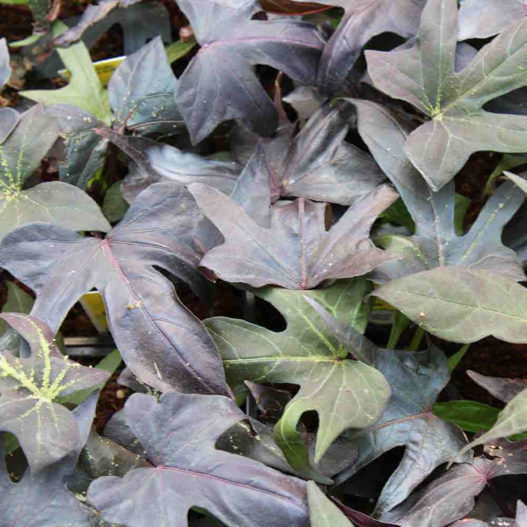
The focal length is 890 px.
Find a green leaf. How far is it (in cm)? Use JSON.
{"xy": [306, 364], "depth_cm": 40.9}
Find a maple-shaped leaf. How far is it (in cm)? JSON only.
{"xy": [401, 412], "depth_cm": 40.9}
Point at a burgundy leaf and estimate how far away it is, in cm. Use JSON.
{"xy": [293, 240], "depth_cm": 43.4}
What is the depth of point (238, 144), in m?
0.497
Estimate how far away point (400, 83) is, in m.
0.445
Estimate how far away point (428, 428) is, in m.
0.404
